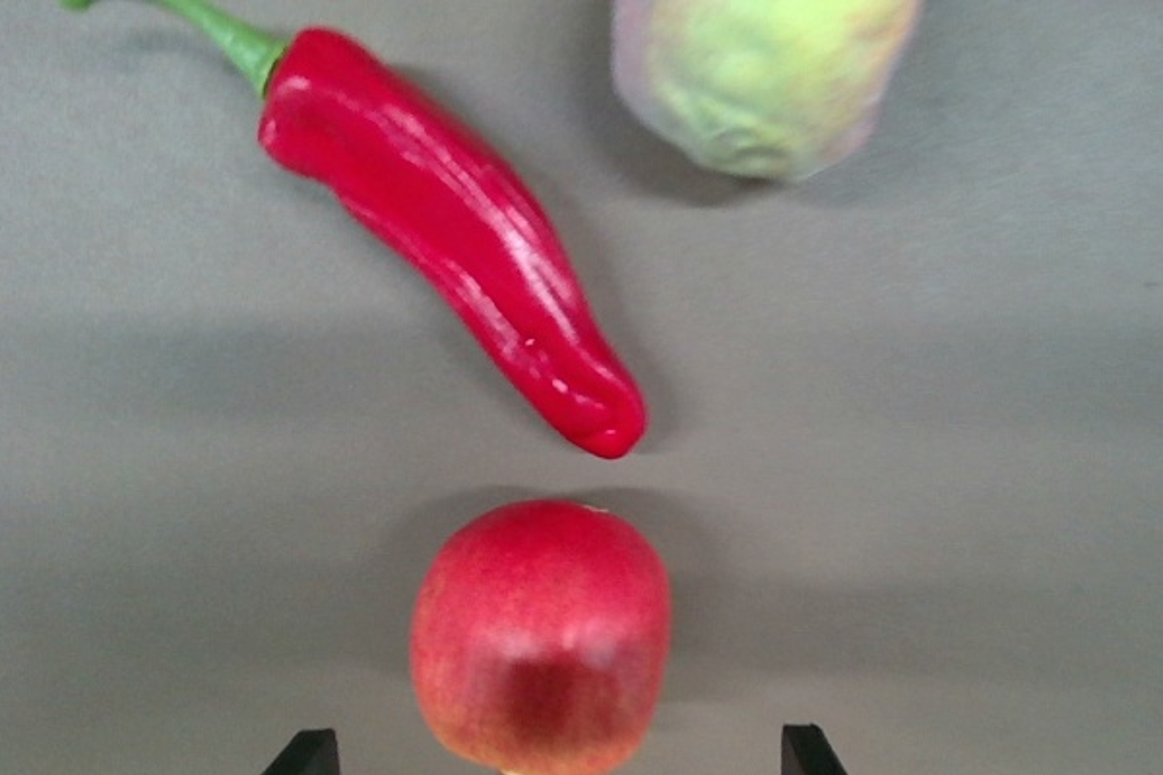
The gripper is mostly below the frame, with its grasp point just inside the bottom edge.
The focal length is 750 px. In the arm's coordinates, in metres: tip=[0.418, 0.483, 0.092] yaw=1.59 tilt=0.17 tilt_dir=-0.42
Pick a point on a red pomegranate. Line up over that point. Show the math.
Red pomegranate: at (541, 640)
Spot straight below the gripper: (577, 666)
Error right in the image ≈ -0.009 m
Error up in the image ≈ 0.006 m
Image right, in the arm's axes = (cos(yaw), sin(yaw)) = (cos(1.59), sin(1.59)) = (-0.019, 1.000)
Image up, in the arm's axes = (-sin(yaw), cos(yaw)) = (-1.000, -0.019)
Move = error right * image right + error up * image up = -0.009 * (-0.019, 1.000) + 0.006 * (-1.000, -0.019) = (-0.006, -0.009) m
Goal = tip + move = (0.418, 0.483) + (-0.006, -0.009) = (0.412, 0.474) m
Length of the move = sqrt((-0.006)^2 + (-0.009)^2) = 0.011 m
Lined up before moving (within 0.02 m)? 0.011 < 0.02, so yes
